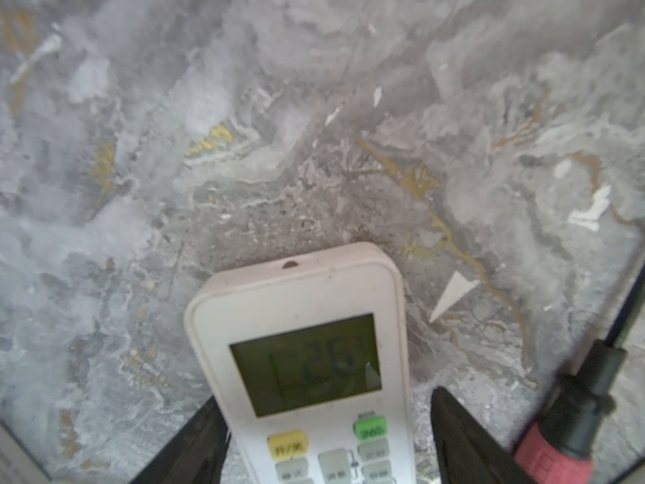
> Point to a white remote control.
(x=306, y=368)
